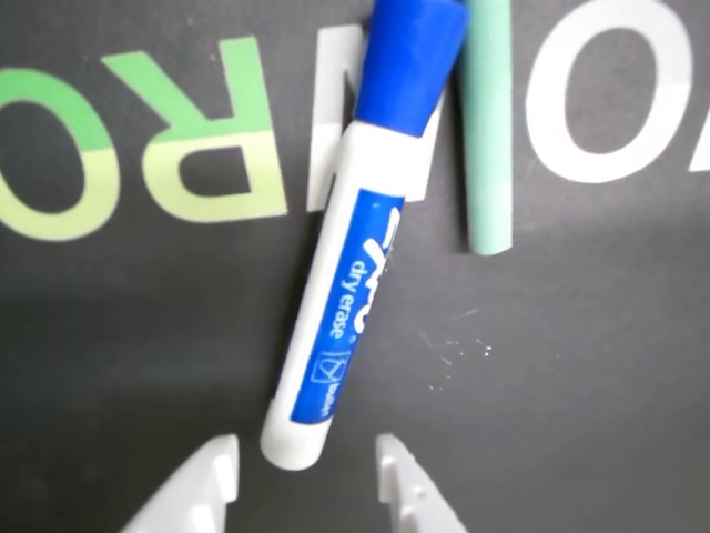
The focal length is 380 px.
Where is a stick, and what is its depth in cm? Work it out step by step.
Location: (488, 122)
Opposite edges: (463, 127), (511, 127)
Size in pixels = 511 - 463 = 48 px
Real size ≈ 1.0 cm
Distance = focal length · real size / size in pixels = 380 · 1.0 / 48 = 7.9 cm
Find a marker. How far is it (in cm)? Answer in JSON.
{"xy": [346, 298], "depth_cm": 8.7}
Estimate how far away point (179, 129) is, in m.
0.089
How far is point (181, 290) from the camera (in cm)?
10.4
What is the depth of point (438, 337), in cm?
11.2
